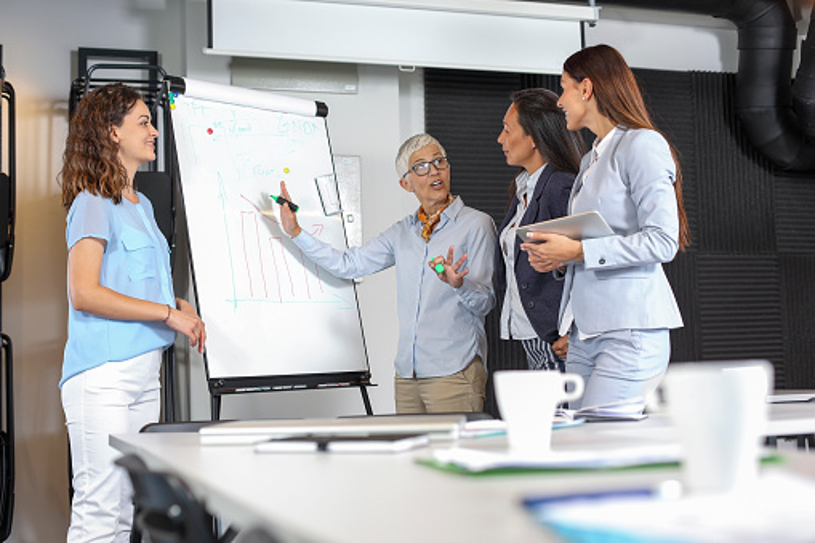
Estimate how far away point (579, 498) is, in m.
0.688
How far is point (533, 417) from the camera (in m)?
1.071
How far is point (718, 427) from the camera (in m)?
0.691
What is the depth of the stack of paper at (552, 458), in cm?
97.6
